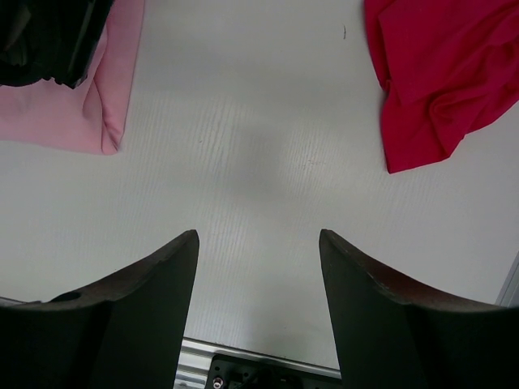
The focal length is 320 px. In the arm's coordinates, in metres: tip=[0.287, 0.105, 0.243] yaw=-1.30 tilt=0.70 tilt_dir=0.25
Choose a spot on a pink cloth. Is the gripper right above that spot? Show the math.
Pink cloth: at (82, 119)
Going straight down, the gripper lands at: (257, 177)
Gap right in the picture: about -0.182 m
Gap up in the picture: about 0.067 m
Picture right, in the arm's axes = (cos(yaw), sin(yaw)) = (cos(-1.30), sin(-1.30)) = (0.267, -0.964)
Picture up, in the arm's axes = (-sin(yaw), cos(yaw)) = (0.964, 0.267)
Move = gap right * picture right + gap up * picture up = -0.182 * (0.267, -0.964) + 0.067 * (0.964, 0.267) = (0.016, 0.193) m
New position = tip + move = (0.287, 0.105) + (0.016, 0.193) = (0.303, 0.298) m
Distance to move = sqrt(0.016^2 + 0.193^2) = 0.194 m
Lined up (within 0.02 m)? 0.194 >= 0.02, so no
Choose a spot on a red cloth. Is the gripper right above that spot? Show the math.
Red cloth: at (446, 54)
Going straight down, the gripper lands at: (257, 177)
Gap right in the picture: about 0.190 m
Gap up in the picture: about 0.129 m
Picture right, in the arm's axes = (cos(yaw), sin(yaw)) = (cos(-1.30), sin(-1.30)) = (0.267, -0.964)
Picture up, in the arm's axes = (-sin(yaw), cos(yaw)) = (0.964, 0.267)
Move = gap right * picture right + gap up * picture up = 0.190 * (0.267, -0.964) + 0.129 * (0.964, 0.267) = (0.175, -0.149) m
New position = tip + move = (0.287, 0.105) + (0.175, -0.149) = (0.462, -0.044) m
Distance to move = sqrt(0.175^2 + (-0.149)^2) = 0.230 m
Lined up (within 0.02 m)? 0.230 >= 0.02, so no
